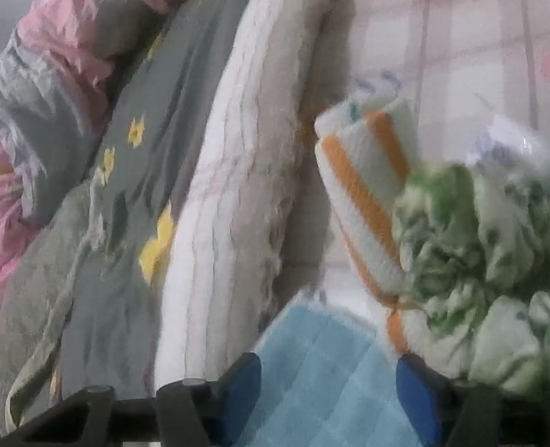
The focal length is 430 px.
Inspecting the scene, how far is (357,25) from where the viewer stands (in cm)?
33.5

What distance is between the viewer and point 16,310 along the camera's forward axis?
25.21 inches

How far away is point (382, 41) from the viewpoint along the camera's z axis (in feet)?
1.011

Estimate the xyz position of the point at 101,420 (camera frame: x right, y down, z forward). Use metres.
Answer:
(-0.035, 0.037, 0.073)

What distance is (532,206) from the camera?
13.3 cm

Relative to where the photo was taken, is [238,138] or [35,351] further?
[35,351]

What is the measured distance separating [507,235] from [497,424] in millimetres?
72

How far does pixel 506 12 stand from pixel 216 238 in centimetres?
24.1

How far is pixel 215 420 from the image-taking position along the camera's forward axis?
0.279 feet

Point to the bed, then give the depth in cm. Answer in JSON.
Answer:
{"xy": [466, 24], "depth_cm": 25.6}

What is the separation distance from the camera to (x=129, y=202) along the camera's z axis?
49.4 centimetres

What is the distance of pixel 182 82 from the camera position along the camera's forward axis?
20.49 inches

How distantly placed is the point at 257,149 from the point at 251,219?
0.047 m

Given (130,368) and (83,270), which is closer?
(130,368)

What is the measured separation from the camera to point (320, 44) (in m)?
0.356

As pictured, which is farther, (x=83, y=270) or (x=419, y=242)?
(x=83, y=270)

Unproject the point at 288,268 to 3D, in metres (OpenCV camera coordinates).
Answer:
(0.009, 0.029, 0.280)

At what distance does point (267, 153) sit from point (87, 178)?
75.2 cm
